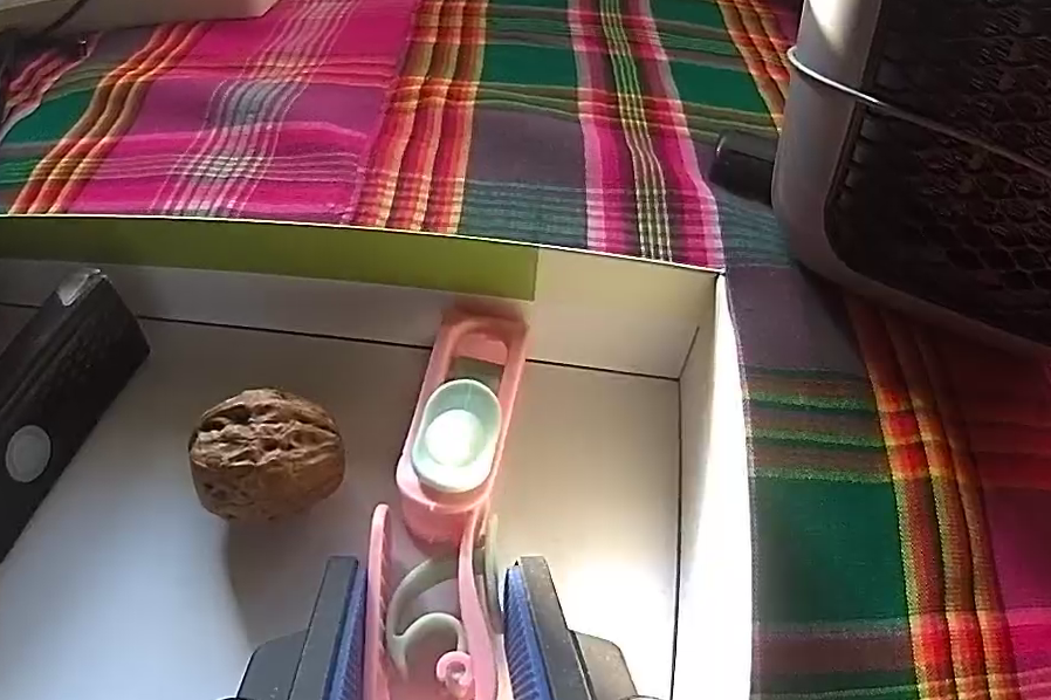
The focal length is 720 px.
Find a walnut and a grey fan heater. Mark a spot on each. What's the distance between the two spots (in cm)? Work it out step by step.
Walnut: pixel (263, 454), depth ~ 12.6 cm
Grey fan heater: pixel (995, 83), depth ~ 10.8 cm
Gap across the image ~ 17.1 cm
Depth gap = 12.6 - 10.8 = 1.8 cm
Distance = sqrt(gap across the image**2 + depth gap**2) = sqrt(17.1**2 + 1.8**2) = 17.2 cm
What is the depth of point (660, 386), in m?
0.157
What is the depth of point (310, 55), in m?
0.266
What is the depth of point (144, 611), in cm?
13.2
